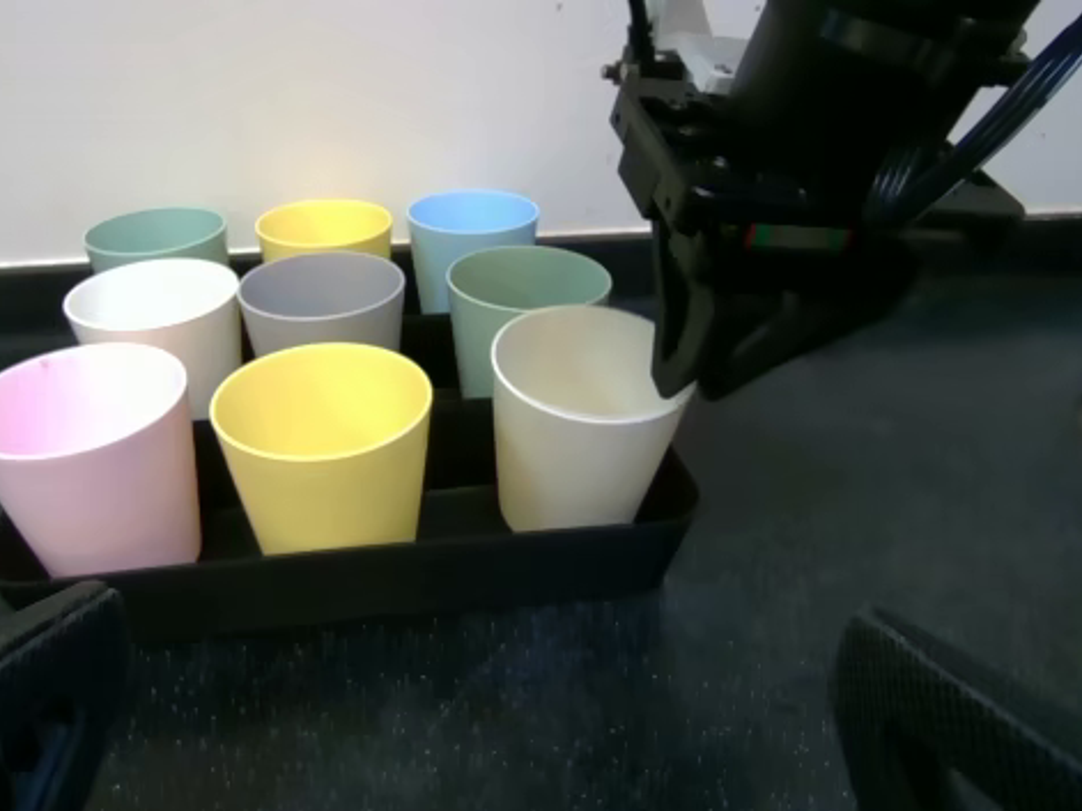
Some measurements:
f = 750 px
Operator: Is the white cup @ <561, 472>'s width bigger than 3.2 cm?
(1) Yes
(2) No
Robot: 1
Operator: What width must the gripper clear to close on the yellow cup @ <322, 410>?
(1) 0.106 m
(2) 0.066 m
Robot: 2
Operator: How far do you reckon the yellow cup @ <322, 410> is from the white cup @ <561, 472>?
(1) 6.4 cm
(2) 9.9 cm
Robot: 2
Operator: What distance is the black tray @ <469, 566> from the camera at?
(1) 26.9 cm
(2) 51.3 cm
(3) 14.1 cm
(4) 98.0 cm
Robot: 1
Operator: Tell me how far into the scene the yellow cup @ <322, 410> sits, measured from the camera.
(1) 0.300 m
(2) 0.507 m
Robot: 1
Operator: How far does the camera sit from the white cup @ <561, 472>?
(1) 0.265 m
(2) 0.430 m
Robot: 1
